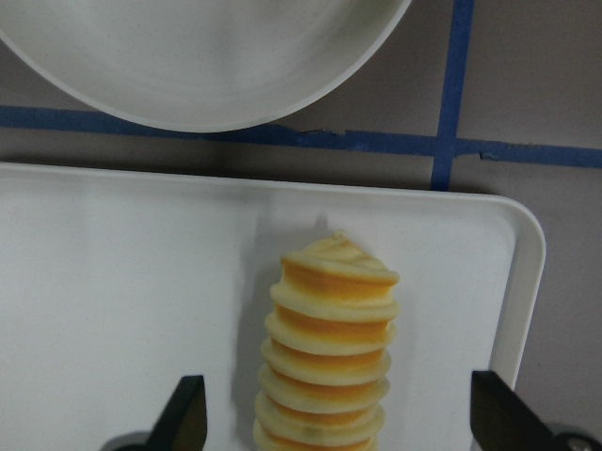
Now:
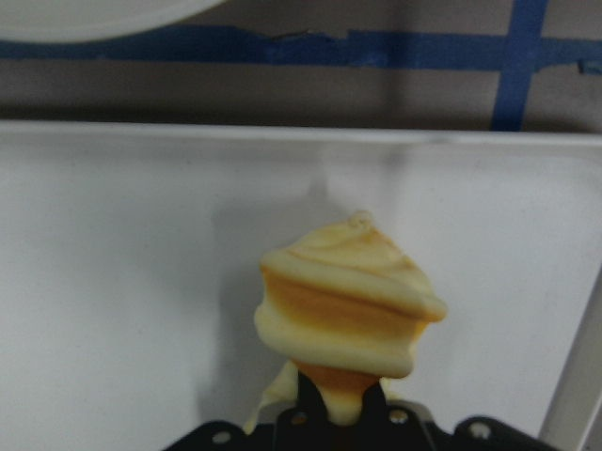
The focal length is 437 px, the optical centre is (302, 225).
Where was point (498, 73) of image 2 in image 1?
[432, 157]
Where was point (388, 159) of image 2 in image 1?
[367, 205]
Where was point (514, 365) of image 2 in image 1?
[454, 353]
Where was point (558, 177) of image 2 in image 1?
[473, 220]
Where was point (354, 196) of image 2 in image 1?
[346, 228]
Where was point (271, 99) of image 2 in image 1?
[298, 166]
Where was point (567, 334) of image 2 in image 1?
[489, 330]
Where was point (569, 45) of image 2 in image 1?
[473, 143]
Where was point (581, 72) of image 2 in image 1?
[481, 158]
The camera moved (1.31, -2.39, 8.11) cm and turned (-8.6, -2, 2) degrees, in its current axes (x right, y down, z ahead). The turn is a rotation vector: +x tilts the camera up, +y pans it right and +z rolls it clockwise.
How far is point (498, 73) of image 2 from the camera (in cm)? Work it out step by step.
Same point in image 1: (432, 157)
Lens distortion: small
With the camera's turn undone = (432, 157) rotated by (8.6, 2, -2) degrees = (450, 81)
Disparity in x = 450 − 498 = -48 px
Pixels from centre = 450 − 302 = 148 px
Depth = (focal length × move right − pixels from centre × move ahead) / disparity = (437 × 1.31 − 148 × 8.11) / (-48) = (572.47 − 1200.28) / (-48) = -627.81 / (-48) = 13.1 cm
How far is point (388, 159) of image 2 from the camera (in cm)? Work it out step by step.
Same point in image 1: (367, 205)
Lens distortion: small
With the camera's turn undone = (367, 205) rotated by (8.6, 2, -2) degrees = (382, 135)
Disparity in y = 135 − 159 = -24 px
Pixels from centre = 135 − 225 = -90 px
Depth = (focal length × move down − pixels from centre × move ahead) / disparity = (437 × (-2.39) − (-90) × 8.11) / (-24) = (-1044.43 − (-729.9)) / (-24) = -314.53 / (-24) = 13.1 cm
